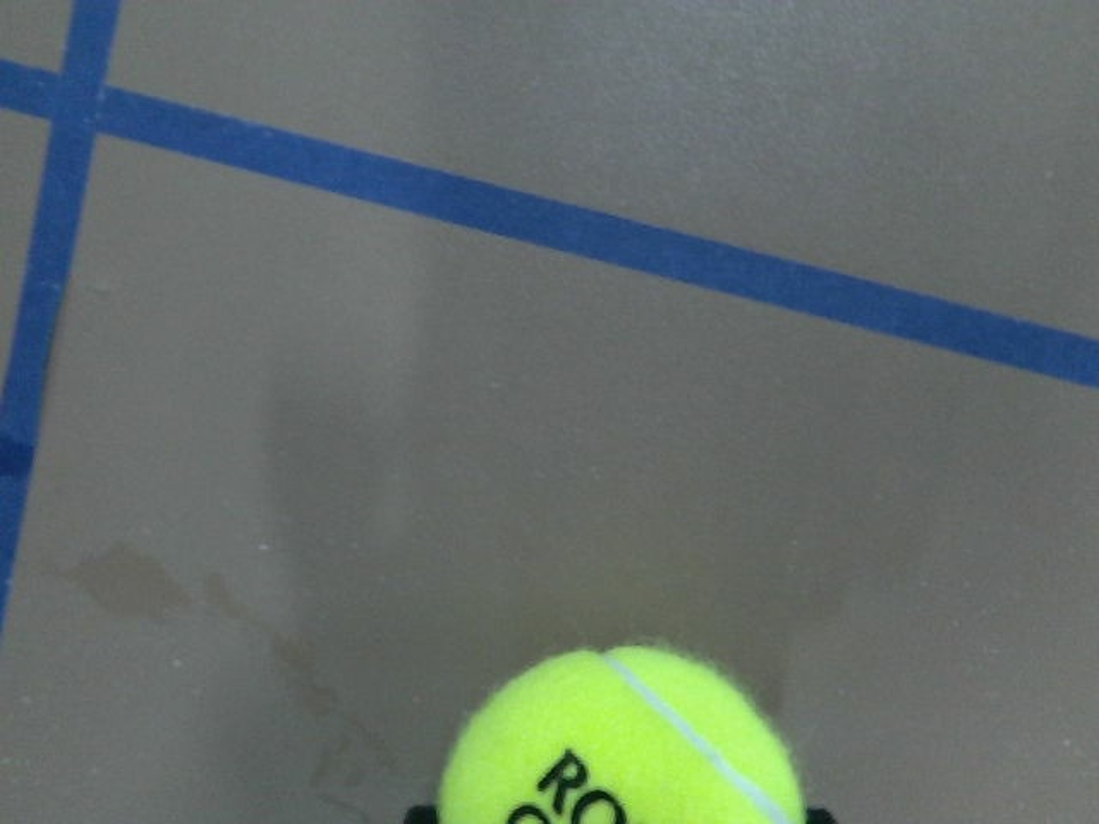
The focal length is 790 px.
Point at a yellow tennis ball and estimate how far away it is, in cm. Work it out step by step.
Pixel: (627, 733)
Edge pixels: (461, 734), (775, 734)
Apparent span = 775 − 461 = 314 px
Physical span ≈ 5.6 cm
Distance = focal length × physical span ÷ apparent span = 790 × 5.6 ÷ 314 = 14.1 cm
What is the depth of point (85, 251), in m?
0.174
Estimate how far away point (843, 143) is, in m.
0.169
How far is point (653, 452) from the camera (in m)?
0.176
